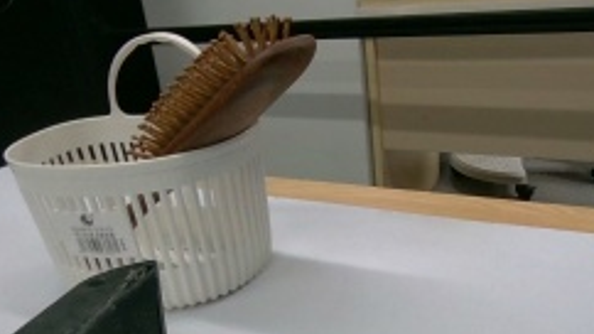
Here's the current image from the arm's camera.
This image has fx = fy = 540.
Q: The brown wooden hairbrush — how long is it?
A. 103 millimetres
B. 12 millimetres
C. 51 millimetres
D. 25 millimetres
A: A.
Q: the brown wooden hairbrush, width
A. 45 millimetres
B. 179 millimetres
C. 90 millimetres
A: A.
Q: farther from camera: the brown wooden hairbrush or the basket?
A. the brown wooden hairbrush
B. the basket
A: B.
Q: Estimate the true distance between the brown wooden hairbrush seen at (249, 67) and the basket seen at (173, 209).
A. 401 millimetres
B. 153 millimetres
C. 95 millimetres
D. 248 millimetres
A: C.
